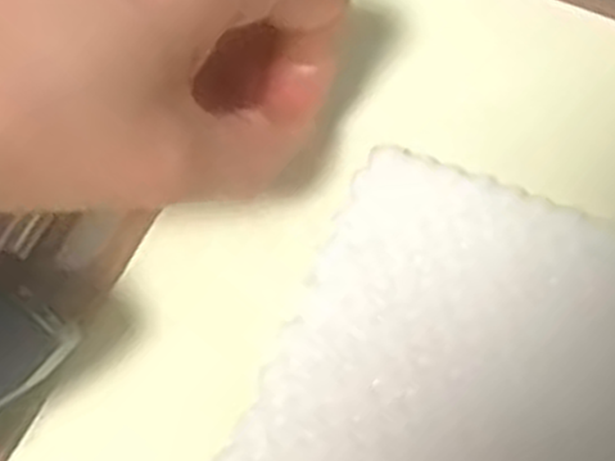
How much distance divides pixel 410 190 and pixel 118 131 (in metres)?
0.09

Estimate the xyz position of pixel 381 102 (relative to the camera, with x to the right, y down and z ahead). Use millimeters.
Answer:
(21, -36, 279)

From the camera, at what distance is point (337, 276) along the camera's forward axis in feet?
0.85

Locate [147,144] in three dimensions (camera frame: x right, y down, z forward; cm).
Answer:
(-3.1, -1.7, 20.9)

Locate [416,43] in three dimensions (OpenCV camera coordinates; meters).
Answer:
(0.032, -0.054, 0.284)

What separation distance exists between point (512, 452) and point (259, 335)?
7.1cm

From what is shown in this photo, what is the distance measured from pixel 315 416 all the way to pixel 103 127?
8.9 centimetres

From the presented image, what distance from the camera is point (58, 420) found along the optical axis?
0.871 ft

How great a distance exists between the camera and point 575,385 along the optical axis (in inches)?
9.18

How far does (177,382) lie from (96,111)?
84 millimetres

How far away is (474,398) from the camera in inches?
9.38

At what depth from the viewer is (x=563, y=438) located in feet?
0.75

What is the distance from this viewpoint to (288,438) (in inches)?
9.69

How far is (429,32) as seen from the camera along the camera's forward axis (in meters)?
0.28

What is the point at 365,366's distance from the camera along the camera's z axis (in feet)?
0.81

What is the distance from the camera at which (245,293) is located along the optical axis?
264 mm
